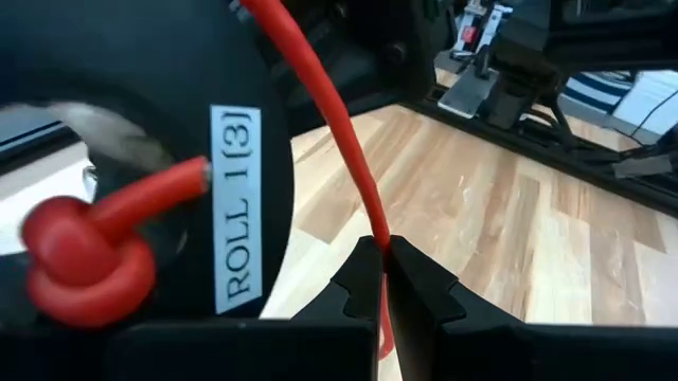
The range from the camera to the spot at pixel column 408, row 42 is 87 mm.
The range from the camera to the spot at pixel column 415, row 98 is 98 mm.
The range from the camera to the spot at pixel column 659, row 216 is 401 mm.
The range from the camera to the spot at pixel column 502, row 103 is 435 mm.
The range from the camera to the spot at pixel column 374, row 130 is 441 mm.
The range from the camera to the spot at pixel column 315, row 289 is 265 mm.
